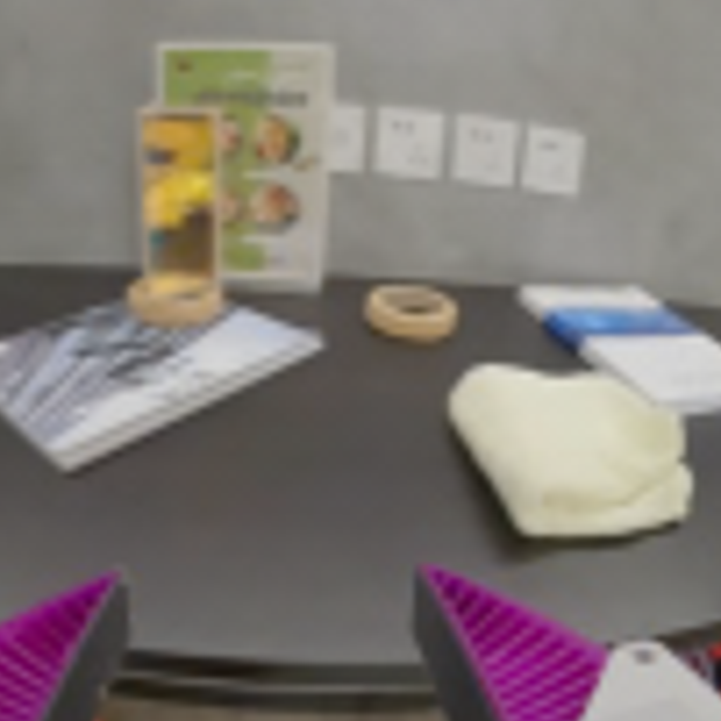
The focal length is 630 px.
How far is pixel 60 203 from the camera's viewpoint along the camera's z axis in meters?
0.761

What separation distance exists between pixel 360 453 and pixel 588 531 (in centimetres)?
18.7

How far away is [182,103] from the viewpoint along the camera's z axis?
68.3 centimetres

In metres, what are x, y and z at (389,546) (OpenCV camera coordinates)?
(0.021, 0.120, 0.395)

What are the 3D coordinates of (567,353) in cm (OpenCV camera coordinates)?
(24.3, -0.7, 70.1)

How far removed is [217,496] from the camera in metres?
0.421

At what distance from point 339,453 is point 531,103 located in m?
0.559

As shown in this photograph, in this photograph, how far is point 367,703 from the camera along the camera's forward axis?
4.249ft

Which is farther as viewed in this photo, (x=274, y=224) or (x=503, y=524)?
(x=274, y=224)

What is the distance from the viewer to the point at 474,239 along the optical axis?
2.759 feet

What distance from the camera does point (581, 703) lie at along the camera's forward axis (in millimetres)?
93

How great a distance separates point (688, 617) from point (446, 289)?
1.895ft

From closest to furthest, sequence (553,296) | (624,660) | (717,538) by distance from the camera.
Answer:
(624,660), (717,538), (553,296)

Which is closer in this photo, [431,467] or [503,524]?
[503,524]

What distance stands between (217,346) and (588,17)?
2.157ft

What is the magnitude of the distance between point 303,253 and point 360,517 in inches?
17.02

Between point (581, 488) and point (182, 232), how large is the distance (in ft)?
1.497

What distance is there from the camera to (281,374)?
58.9cm

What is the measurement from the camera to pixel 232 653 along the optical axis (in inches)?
11.95

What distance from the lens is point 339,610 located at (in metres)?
0.342

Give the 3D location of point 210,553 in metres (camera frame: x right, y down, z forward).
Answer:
(-0.090, 0.121, 0.370)

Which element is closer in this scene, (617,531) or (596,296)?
(617,531)

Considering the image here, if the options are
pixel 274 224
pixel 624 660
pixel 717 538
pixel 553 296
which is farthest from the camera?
pixel 553 296
